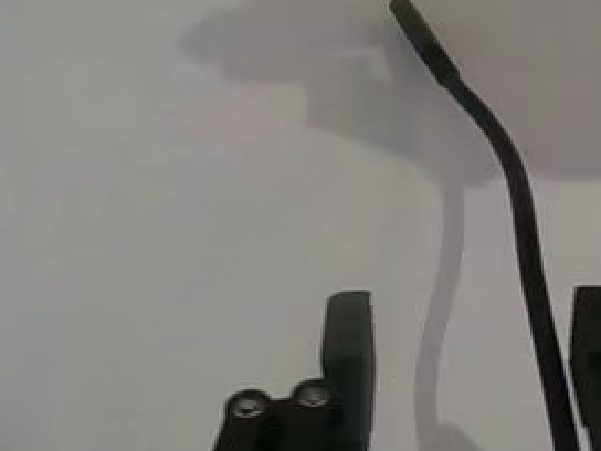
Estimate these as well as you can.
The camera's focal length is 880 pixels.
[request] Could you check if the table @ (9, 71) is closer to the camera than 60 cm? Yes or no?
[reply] yes
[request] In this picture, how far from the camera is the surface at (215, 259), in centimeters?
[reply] about 24.9 cm
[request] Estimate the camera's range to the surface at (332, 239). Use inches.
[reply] about 9.6 in
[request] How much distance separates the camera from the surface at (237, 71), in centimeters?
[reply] about 27.7 cm
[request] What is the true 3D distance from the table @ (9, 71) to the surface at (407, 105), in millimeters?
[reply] about 128 mm
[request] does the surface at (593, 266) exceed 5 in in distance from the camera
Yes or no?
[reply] yes
